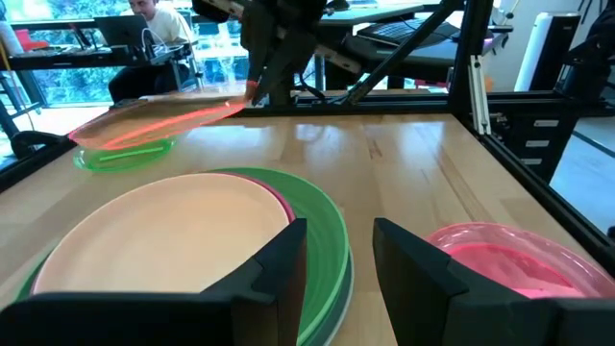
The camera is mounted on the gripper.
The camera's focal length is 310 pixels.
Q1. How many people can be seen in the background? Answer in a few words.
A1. One person

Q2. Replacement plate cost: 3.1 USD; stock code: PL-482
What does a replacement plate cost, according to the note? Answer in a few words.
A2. 3.1 USD

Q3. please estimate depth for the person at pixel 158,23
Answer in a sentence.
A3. The person at pixel 158,23 lies at roughly 194.4 cm from the camera.

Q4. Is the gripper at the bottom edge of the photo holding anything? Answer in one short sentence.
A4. No, its fingers are apart and it doesn't appear to be holding anything.

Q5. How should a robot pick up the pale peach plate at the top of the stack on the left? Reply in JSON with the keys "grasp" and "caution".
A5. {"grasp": "pinch the rim with one finger above and one below", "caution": "lift slowly so the plates underneath don't shift"}

